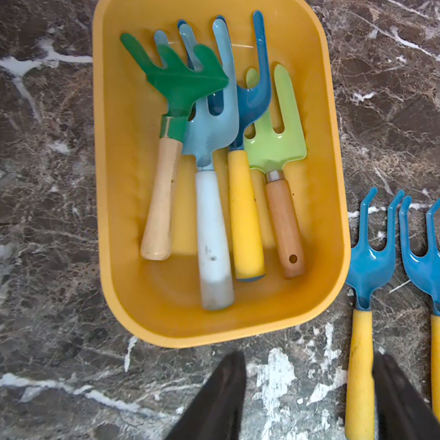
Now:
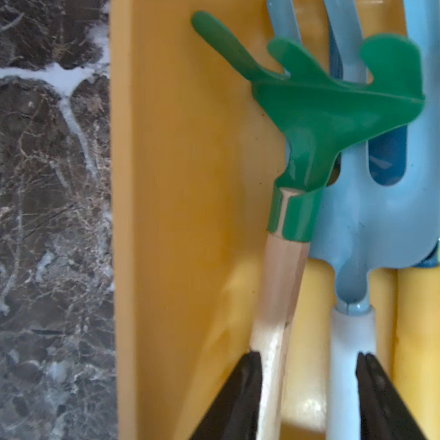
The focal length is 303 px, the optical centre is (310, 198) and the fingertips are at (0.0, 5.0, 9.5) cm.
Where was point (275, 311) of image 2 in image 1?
[165, 173]
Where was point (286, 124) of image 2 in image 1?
[166, 91]
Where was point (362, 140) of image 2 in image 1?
[203, 96]
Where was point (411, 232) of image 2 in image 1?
[228, 132]
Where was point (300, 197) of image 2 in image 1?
[175, 119]
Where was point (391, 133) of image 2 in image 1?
[216, 94]
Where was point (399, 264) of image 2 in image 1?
[224, 146]
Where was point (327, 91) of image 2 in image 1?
[185, 77]
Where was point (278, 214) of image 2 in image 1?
[165, 127]
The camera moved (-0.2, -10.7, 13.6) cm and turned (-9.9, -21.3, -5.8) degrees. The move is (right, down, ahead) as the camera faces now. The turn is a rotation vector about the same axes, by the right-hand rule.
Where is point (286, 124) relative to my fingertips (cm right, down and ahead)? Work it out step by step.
Same point in image 1: (166, 91)
Lens distortion: small, but non-square pixels can throw off triangulation
Estimated depth ≈ 11.3 cm
Right of the camera ≈ -0.9 cm
Down from the camera ≈ -2.6 cm
From the fingertips = (right, down, depth) - fingertips = (-0.9, -2.6, 11.3) - (0.0, 5.0, 9.5) = (-0.9, -7.6, 1.8) cm
Would closing now pinch that exact spot? no
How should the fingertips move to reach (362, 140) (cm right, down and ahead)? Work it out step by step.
Same point in image 1: (203, 96)
Lens distortion: small, but non-square pixels can throw off triangulation
Estimated depth ≈ 10.7 cm
Right of the camera ≈ 1.8 cm
Down from the camera ≈ -1.9 cm
From the fingertips = (right, down, depth) - fingertips = (1.8, -1.9, 10.7) - (0.0, 5.0, 9.5) = (1.8, -6.9, 1.2) cm
Would closing now pinch that exact spot? no
